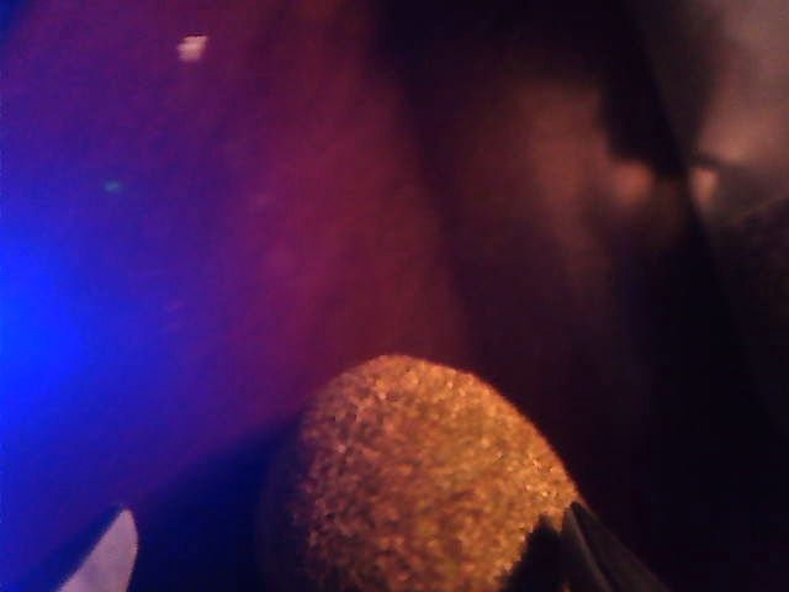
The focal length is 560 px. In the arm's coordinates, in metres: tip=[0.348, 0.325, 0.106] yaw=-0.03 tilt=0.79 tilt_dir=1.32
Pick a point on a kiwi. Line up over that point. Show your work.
Kiwi: pixel (419, 481)
Going straight down, the gripper lands at: (346, 508)
Gap right in the image ≈ 0.013 m
Gap up in the image ≈ 0.005 m
Image right, in the arm's axes = (cos(yaw), sin(yaw)) = (cos(-0.03), sin(-0.03)) = (1.000, -0.030)
Image up, in the arm's axes = (-sin(yaw), cos(yaw)) = (0.030, 1.000)
Move = gap right × image right + gap up × image up = 0.013 × (1.000, -0.030) + 0.005 × (0.030, 1.000) = (0.013, 0.005) m
Target = tip + move = (0.348, 0.325) + (0.013, 0.005) = (0.361, 0.330) m
Length of the move = √(0.013² + 0.005²) = 0.014 m
Lined up before the move (within 0.02 m)? 0.014 < 0.02, so yes
